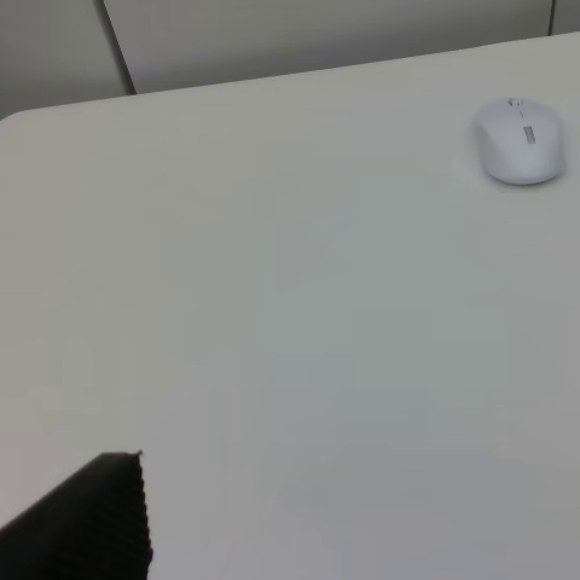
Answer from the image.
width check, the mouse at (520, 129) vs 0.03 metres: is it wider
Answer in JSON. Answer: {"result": true}
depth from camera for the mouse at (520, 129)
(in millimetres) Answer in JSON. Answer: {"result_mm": 567}
